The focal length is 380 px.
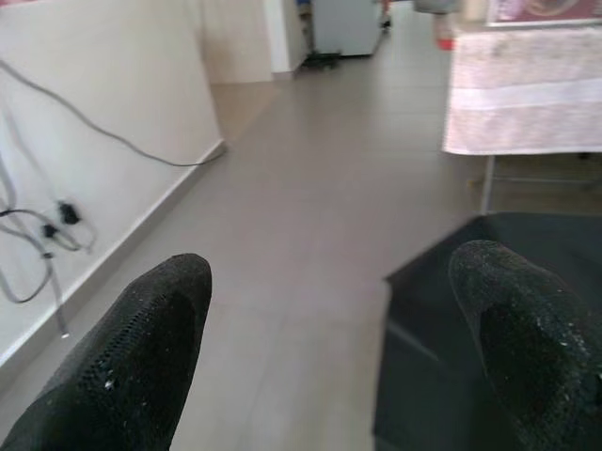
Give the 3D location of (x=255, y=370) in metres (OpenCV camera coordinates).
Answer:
(-0.112, 0.353, 0.913)

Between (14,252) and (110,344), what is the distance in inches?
44.60

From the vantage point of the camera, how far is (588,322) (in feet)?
0.20

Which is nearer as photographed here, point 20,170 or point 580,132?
point 580,132

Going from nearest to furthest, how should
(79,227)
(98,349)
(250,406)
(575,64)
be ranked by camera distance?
(98,349) < (575,64) < (250,406) < (79,227)

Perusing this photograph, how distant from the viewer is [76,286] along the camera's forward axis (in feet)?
3.76

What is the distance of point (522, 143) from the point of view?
0.71 metres

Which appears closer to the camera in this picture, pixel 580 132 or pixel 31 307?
pixel 580 132

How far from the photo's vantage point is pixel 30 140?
97.1 centimetres

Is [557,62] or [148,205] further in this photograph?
[148,205]

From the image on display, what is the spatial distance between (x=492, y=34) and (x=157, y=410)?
2.437 feet

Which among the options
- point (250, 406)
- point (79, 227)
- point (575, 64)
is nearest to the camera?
point (575, 64)

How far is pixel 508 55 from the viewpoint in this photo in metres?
0.64

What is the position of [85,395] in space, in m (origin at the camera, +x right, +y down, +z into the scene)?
(-0.033, 0.026, 0.058)

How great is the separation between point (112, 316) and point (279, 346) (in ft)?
3.06

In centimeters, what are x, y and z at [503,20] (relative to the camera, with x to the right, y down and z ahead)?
(33.7, -33.9, 64.1)

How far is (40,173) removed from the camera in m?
1.01

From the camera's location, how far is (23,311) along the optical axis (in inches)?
39.43

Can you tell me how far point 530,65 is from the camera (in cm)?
63.6

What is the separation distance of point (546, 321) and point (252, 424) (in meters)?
0.87

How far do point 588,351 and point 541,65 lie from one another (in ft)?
2.38

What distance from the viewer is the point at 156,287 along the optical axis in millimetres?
75

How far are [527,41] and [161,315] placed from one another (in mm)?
741
